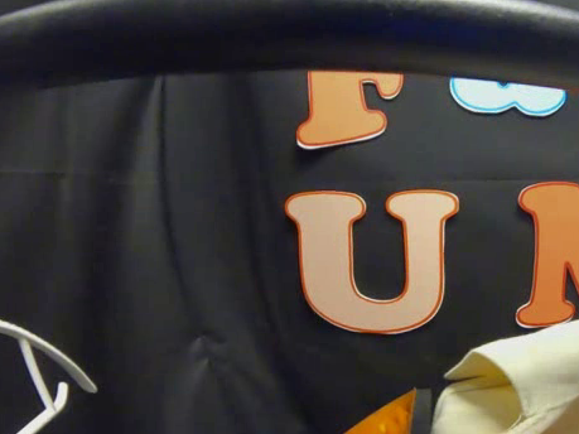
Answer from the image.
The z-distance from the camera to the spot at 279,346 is 0.917 m.
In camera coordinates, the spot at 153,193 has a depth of 0.864 m.
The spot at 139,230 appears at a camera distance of 0.812 m.
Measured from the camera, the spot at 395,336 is 0.778 m away.
